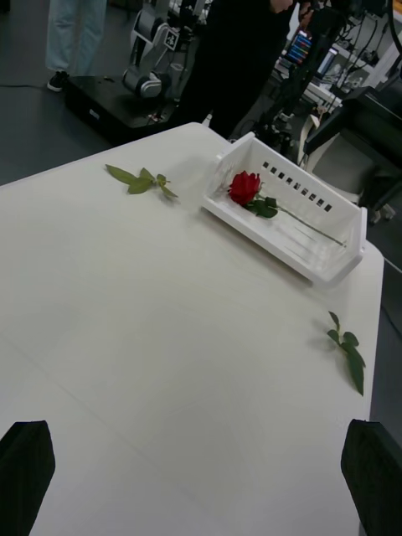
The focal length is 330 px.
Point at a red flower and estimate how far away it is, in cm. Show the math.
Position in the image: (243, 188)
Endpoints: (237, 202), (251, 173)
Span in the image = sqrt((251 - 237)**2 + (202 - 173)**2) = 32 px
Actual span ~ 7.8 cm
Depth = focal length * actual span / span in the image = 330 * 7.8 / 32 = 80.4 cm
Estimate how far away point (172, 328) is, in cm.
50.2
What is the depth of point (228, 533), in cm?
35.6
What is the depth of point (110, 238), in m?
0.571
